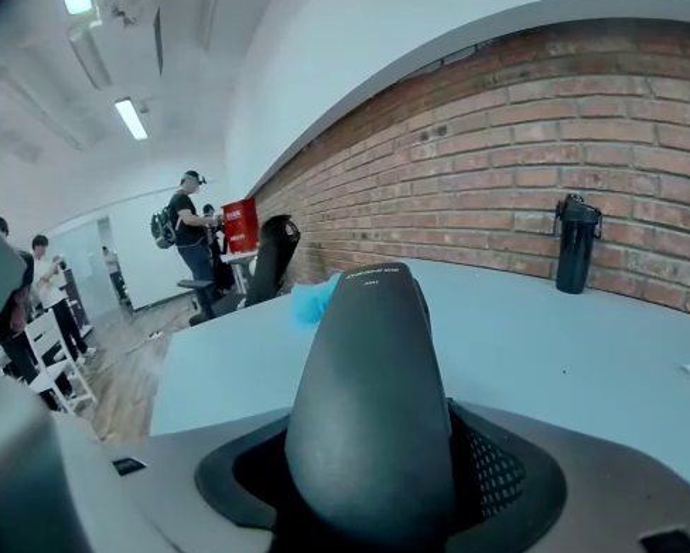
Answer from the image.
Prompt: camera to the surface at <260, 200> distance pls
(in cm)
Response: 256 cm from the camera.

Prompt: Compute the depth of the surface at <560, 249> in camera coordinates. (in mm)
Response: 334 mm.

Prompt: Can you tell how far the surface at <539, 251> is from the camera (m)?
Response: The surface at <539, 251> sits about 0.42 m away.

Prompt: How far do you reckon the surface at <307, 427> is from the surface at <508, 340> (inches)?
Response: Just about 12 in.

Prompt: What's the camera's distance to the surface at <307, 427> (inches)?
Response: The depth is 3 in.

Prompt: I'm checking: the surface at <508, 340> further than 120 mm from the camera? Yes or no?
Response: Yes.

